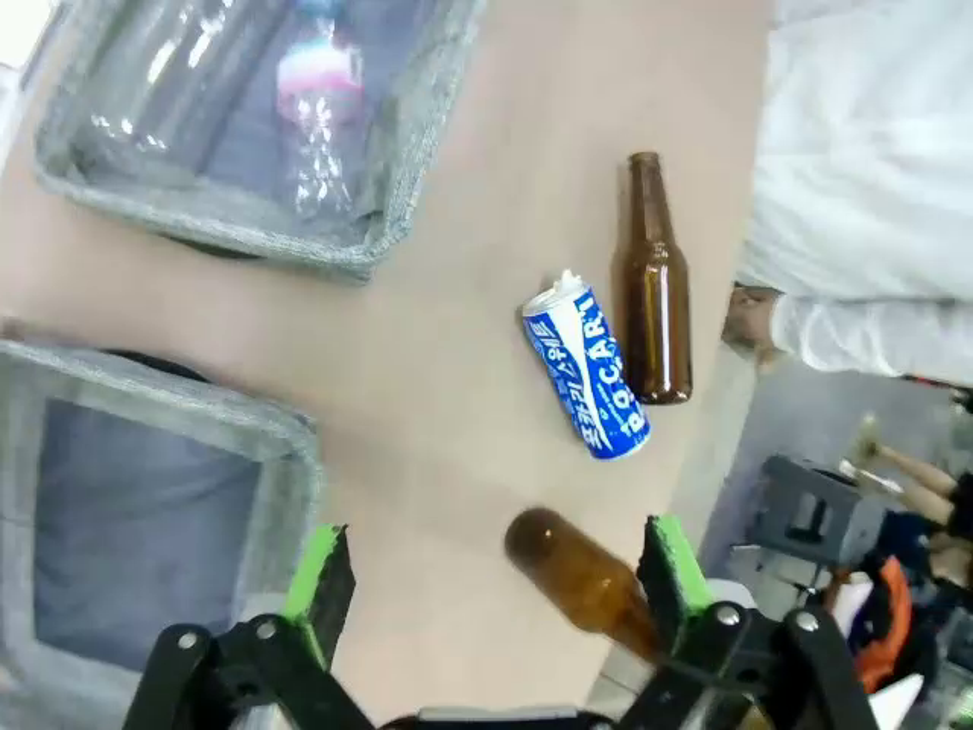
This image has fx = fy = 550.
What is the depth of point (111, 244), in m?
0.290
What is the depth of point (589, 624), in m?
0.314
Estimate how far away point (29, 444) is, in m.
0.273
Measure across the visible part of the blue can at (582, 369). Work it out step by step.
True span ≈ 5.3 cm
Edge pixels: (553, 384), (619, 352)
Span in the image = √((619 - 553)² + (384 - 352)²) = 73 px
